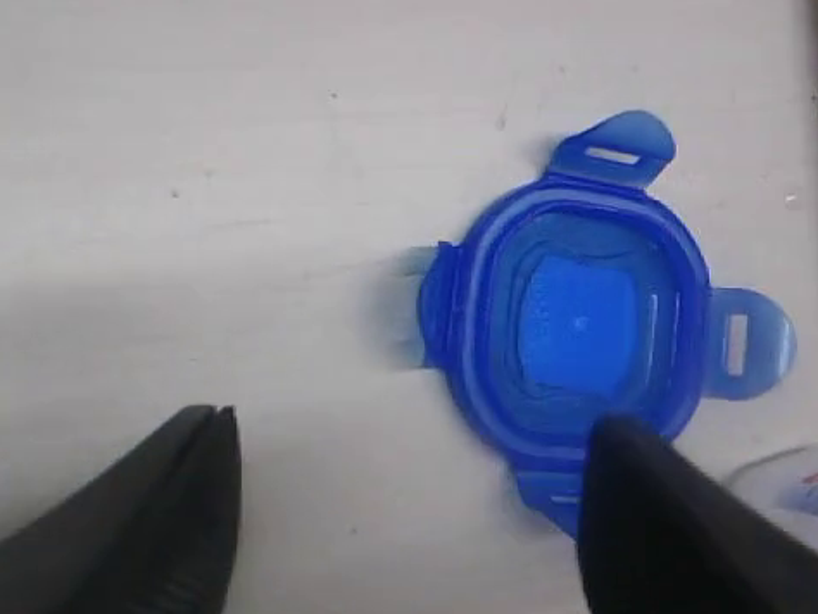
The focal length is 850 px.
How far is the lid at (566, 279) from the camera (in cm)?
24.7
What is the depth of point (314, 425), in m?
0.216
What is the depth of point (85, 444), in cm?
19.8
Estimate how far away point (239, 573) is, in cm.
20.9
